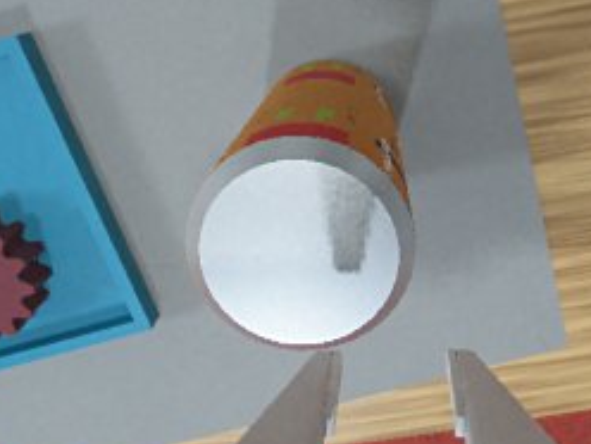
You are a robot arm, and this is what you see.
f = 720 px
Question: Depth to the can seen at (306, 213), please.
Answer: 16.0 cm

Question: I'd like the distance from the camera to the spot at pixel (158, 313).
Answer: 32.3 cm

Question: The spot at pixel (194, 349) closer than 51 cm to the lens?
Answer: Yes

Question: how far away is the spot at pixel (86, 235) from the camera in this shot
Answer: 31.2 cm

